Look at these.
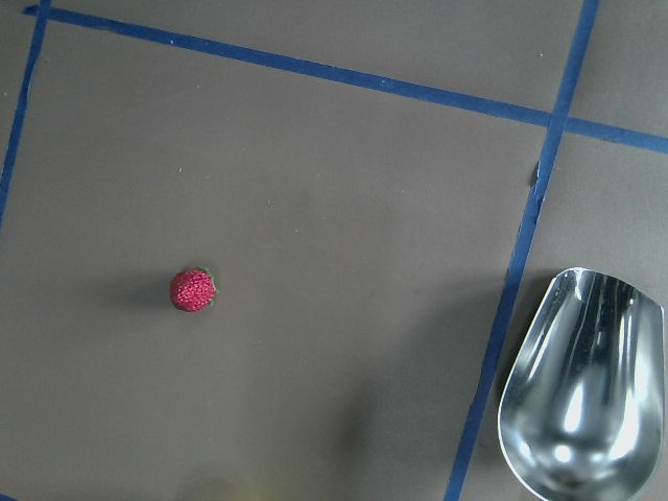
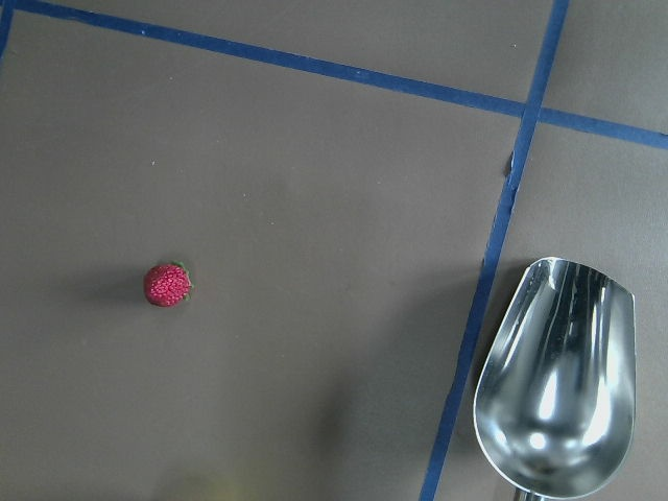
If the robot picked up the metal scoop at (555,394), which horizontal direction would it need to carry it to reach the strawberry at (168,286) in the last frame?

left

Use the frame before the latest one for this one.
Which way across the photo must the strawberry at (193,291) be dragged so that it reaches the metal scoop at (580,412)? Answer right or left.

right

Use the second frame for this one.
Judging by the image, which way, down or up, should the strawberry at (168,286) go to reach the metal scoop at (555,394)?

down

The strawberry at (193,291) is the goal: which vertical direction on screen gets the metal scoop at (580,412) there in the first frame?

up

